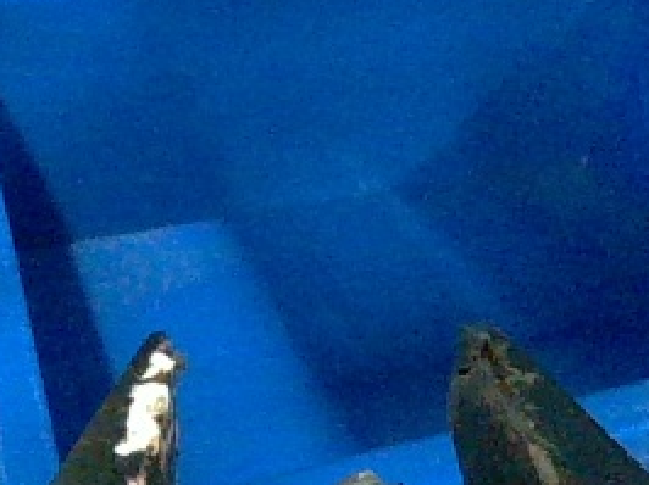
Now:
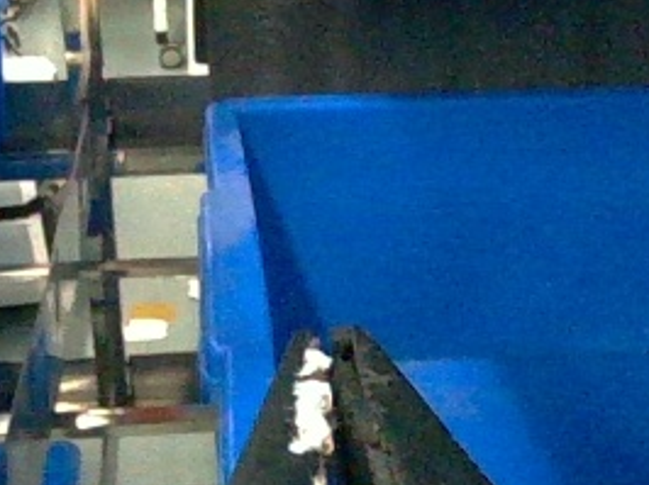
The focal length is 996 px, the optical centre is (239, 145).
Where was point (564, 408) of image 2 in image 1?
[289, 258]
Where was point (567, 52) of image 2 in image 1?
out of view
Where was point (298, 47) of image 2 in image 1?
out of view
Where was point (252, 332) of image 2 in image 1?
out of view
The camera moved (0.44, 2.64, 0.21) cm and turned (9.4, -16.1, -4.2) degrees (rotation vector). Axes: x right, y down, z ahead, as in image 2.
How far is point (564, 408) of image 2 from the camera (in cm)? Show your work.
In image 1: (289, 258)
Lens distortion: small
With the camera's turn undone = (289, 258) rotated by (-9.4, 16.1, 4.2) degrees = (573, 455)
Parallax in y = 455 - 408 = 47 px
Pixels from centre = 455 - 145 = 310 px
Depth = (focal length * move down - pixels from centre * move ahead) / parallax = (996 * 2.64 - 310 * 0.21) / 47 = (2629.44 - 65.1) / 47 = 2564.34 / 47 = 54.6 cm
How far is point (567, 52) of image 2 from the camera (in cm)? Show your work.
In image 1: out of view, so can't triangulate
Depth: about 54.2 cm
